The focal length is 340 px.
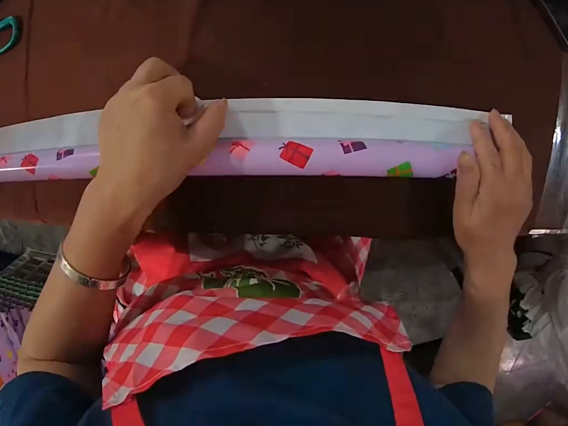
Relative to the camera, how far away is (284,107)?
0.280 m

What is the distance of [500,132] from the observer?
0.263 metres

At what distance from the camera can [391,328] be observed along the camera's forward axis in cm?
23.5

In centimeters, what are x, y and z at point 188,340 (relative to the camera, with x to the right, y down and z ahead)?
(-5.4, 7.3, 17.8)

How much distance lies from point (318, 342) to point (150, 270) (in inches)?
10.02

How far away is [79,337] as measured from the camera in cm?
23.3

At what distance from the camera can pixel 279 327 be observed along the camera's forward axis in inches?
7.52

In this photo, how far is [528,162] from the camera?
25.9 centimetres

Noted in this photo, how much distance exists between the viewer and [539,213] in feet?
1.023

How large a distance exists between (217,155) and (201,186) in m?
0.135

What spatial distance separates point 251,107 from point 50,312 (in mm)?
244

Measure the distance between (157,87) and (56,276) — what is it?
17.0cm

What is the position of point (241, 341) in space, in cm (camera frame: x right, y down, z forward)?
(-2.3, 7.1, 17.6)

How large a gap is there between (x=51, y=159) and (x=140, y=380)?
227 mm

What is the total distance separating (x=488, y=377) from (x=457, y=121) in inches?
11.33

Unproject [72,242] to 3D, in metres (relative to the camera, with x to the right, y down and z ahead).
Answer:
(-0.162, 0.024, 0.221)

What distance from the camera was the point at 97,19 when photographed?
0.806ft

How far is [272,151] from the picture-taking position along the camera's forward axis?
26.6 centimetres
